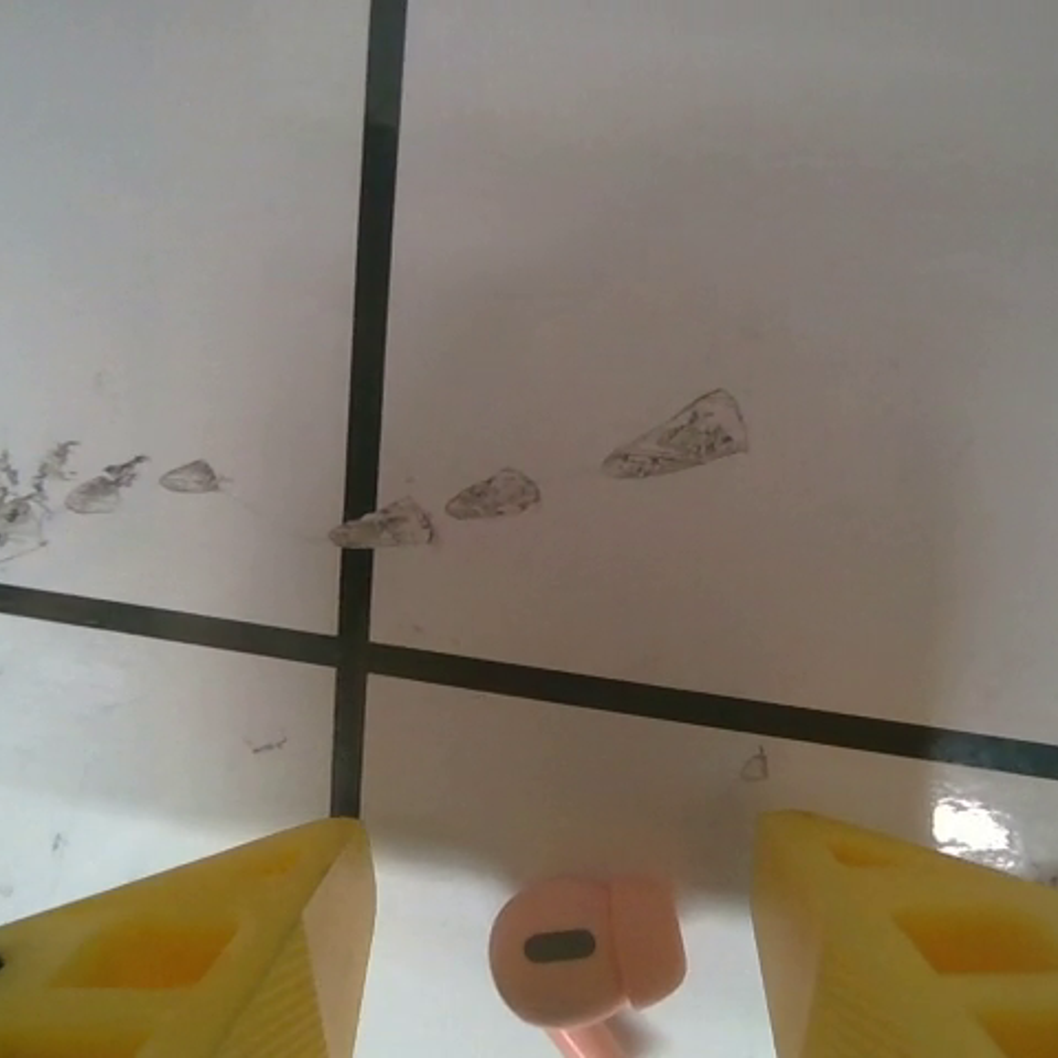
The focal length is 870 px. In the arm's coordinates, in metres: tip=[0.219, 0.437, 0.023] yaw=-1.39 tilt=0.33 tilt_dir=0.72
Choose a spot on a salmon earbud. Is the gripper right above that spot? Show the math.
Salmon earbud: pixel (587, 948)
Going straight down, the gripper lands at: (574, 812)
Offset right in the picture ≈ 0.003 m
Offset up in the picture ≈ -0.011 m
Picture right, in the arm's axes = (cos(yaw), sin(yaw)) = (cos(-1.39), sin(-1.39)) = (0.180, -0.984)
Picture up, in the arm's axes = (-sin(yaw), cos(yaw)) = (0.984, 0.180)
Move = offset right × picture right + offset up × picture up = 0.003 × (0.180, -0.984) + (-0.011) × (0.984, 0.180) = (-0.010, -0.005) m
Goal = tip + move = (0.219, 0.437) + (-0.010, -0.005) = (0.209, 0.432) m
Length of the move = √((-0.010)² + (-0.005)²) = 0.011 m
Lined up (within 0.02 m)? 0.011 < 0.02, so yes
